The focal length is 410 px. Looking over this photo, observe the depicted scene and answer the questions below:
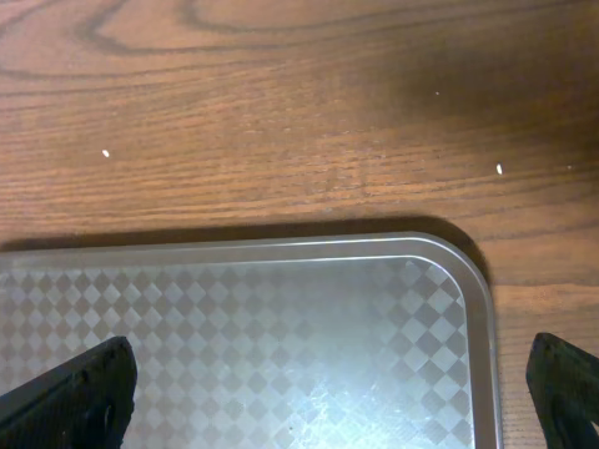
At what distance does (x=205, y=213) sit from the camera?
0.992 feet

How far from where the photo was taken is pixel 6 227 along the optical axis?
353 mm

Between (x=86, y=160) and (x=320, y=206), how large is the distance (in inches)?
7.84

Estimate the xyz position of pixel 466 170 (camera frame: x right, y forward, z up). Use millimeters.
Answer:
(107, 254, 35)

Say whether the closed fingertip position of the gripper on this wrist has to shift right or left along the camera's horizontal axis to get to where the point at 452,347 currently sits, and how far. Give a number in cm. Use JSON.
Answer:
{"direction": "right", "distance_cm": 9.0}

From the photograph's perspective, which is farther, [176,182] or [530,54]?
[176,182]

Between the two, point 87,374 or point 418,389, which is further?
point 418,389

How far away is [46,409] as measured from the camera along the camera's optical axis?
6.9cm

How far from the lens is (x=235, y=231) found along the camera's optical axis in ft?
0.967

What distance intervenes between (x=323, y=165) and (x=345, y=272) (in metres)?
0.075

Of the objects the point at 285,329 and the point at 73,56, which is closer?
the point at 285,329

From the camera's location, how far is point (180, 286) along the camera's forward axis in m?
0.302

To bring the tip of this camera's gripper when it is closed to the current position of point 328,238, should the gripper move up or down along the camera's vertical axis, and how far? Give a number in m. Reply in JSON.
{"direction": "up", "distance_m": 0.025}

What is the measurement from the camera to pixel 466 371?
0.243 metres

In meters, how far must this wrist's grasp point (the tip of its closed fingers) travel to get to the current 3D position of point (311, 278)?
0.180

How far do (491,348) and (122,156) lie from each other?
0.981 ft

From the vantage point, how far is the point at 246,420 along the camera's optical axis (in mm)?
280

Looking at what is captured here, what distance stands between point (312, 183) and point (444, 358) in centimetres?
14.2

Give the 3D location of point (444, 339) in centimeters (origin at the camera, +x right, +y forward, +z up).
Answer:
(9.1, 24.8, -7.2)

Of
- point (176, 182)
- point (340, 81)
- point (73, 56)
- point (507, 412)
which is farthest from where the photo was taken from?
point (73, 56)

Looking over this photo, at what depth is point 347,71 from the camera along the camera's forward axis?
0.281 m

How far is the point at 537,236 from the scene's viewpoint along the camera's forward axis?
239mm

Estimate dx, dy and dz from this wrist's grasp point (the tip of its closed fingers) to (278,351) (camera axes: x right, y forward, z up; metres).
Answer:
(-0.019, 0.182, -0.052)

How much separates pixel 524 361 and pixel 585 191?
0.109 metres

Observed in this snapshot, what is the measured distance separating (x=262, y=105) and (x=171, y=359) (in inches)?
7.75

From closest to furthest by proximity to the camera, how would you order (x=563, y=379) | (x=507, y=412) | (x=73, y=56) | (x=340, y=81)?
(x=563, y=379) < (x=507, y=412) < (x=340, y=81) < (x=73, y=56)

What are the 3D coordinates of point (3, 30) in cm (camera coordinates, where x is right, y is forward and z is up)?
(-26.4, 37.3, 17.3)
